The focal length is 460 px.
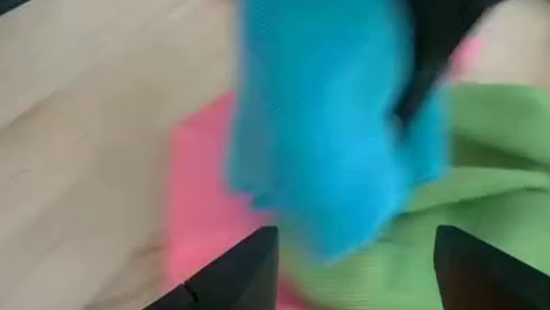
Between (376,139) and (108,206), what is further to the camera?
(108,206)

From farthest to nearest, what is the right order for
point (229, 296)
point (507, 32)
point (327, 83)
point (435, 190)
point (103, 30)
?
point (507, 32), point (103, 30), point (435, 190), point (327, 83), point (229, 296)

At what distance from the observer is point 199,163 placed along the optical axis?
244mm

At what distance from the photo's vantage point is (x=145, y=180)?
0.243m

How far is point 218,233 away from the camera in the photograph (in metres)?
0.225

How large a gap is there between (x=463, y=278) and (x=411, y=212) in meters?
0.159

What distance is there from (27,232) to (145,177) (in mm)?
57

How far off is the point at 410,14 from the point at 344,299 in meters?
0.122

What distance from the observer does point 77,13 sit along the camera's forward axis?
28.7 centimetres

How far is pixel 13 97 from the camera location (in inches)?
9.84

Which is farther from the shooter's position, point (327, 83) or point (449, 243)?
point (327, 83)

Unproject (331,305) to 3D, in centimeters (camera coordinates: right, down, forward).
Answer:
(2.5, 6.6, 19.9)

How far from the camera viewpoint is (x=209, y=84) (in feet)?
0.927

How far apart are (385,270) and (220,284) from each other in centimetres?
14.5

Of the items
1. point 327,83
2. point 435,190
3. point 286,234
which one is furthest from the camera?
point 435,190

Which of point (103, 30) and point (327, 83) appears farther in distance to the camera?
point (103, 30)

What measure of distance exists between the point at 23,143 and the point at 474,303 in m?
0.228

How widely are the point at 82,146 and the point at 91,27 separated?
0.082 metres

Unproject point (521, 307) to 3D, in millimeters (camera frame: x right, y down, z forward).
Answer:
(38, 24, 66)

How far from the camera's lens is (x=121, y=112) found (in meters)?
0.259

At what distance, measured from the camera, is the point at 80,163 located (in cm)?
24.0

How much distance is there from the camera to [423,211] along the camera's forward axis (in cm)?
24.2

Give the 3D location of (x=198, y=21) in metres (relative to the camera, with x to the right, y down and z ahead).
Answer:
(-0.049, -0.087, 0.306)
